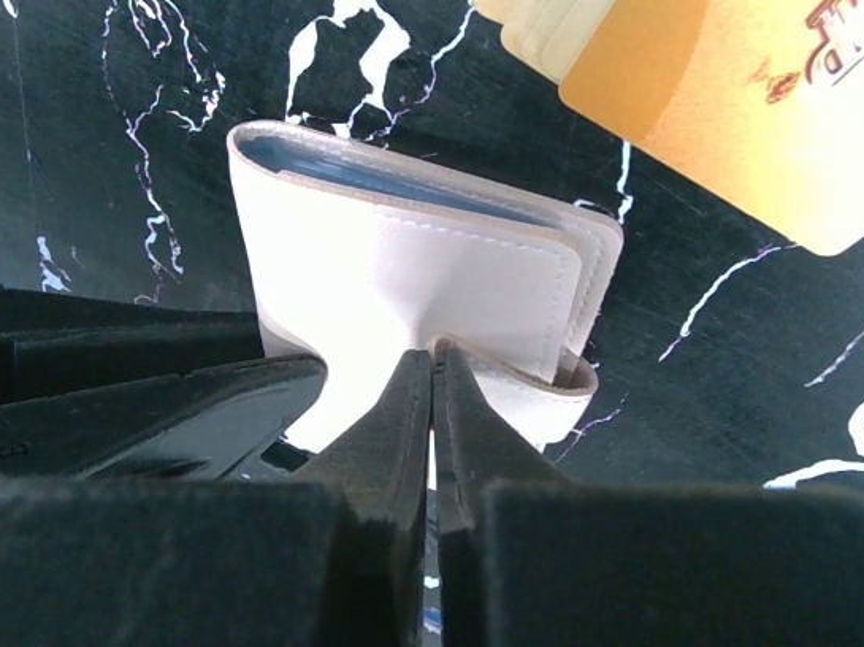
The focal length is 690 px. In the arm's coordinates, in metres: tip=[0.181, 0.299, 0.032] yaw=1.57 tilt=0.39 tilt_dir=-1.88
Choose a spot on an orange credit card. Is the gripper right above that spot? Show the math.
Orange credit card: pixel (801, 45)
Where the gripper would land: (461, 304)
Gap right in the image ≈ 0.049 m
Gap up in the image ≈ 0.075 m
Image right, in the arm's axes = (cos(yaw), sin(yaw)) = (cos(1.57), sin(1.57)) = (0.001, 1.000)
Image up, in the arm's axes = (-sin(yaw), cos(yaw)) = (-1.000, 0.001)
Move = gap right × image right + gap up × image up = 0.049 × (0.001, 1.000) + 0.075 × (-1.000, 0.001) = (-0.075, 0.049) m
Target = tip + move = (0.181, 0.299) + (-0.075, 0.049) = (0.106, 0.348) m
Length of the move = √((-0.075)² + 0.049²) = 0.090 m
Lined up (within 0.02 m)? 0.090 ≥ 0.02, so no
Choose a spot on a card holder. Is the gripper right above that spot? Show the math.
Card holder: pixel (419, 251)
Where the gripper would land: (461, 304)
Gap right in the image ≈ -0.006 m
Gap up in the image ≈ 0.024 m
Image right, in the arm's axes = (cos(yaw), sin(yaw)) = (cos(1.57), sin(1.57)) = (0.001, 1.000)
Image up, in the arm's axes = (-sin(yaw), cos(yaw)) = (-1.000, 0.001)
Move = gap right × image right + gap up × image up = -0.006 × (0.001, 1.000) + 0.024 × (-1.000, 0.001) = (-0.024, -0.006) m
Target = tip + move = (0.181, 0.299) + (-0.024, -0.006) = (0.157, 0.293) m
Length of the move = √((-0.024)² + (-0.006)²) = 0.025 m
Lined up (within 0.02 m)? 0.025 ≥ 0.02, so no
